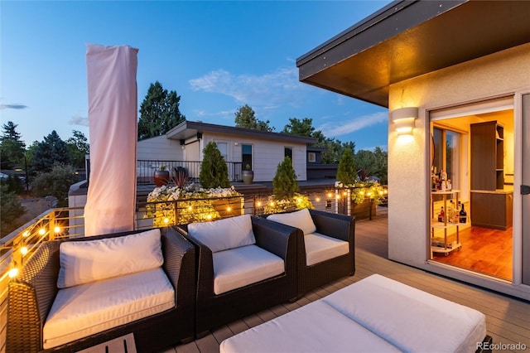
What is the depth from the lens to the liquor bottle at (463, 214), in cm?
400.8
